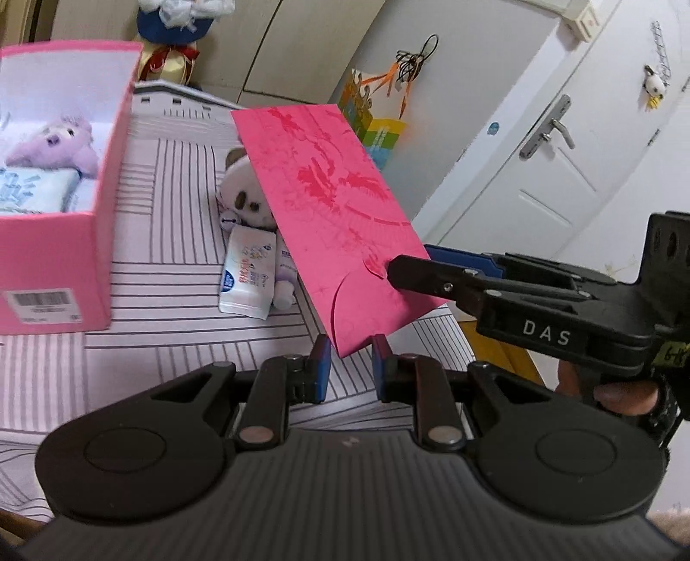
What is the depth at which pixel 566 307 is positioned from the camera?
0.119 m

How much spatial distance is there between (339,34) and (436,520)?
1.234 meters

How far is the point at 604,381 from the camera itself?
0.131 meters

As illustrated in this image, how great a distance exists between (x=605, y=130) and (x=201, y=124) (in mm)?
1152

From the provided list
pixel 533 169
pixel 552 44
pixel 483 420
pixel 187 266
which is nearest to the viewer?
pixel 483 420

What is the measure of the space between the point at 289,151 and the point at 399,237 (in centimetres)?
9.4

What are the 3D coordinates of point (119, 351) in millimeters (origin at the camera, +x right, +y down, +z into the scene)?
(-159, 59, 175)

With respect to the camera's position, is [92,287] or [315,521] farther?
[92,287]

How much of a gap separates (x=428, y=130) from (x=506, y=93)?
0.244 m

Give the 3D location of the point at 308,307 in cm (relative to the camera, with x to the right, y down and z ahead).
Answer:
(-3.7, 3.7, 29.3)

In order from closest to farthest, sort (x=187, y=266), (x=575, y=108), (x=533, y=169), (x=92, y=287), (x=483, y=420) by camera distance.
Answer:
(x=483, y=420), (x=92, y=287), (x=187, y=266), (x=575, y=108), (x=533, y=169)

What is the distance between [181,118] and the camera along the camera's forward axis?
1.269ft

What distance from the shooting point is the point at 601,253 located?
117.9 cm

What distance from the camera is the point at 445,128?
734 millimetres

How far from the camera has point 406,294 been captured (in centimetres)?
19.1

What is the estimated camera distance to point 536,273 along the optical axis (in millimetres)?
188

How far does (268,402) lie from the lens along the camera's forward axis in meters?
0.075

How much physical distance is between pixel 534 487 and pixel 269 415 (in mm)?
60

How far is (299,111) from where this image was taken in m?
0.225

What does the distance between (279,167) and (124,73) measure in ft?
0.887

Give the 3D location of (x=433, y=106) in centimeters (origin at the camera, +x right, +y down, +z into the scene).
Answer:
(22.3, -42.7, 76.2)

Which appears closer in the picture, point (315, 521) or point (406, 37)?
point (315, 521)

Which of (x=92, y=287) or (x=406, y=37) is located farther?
(x=406, y=37)
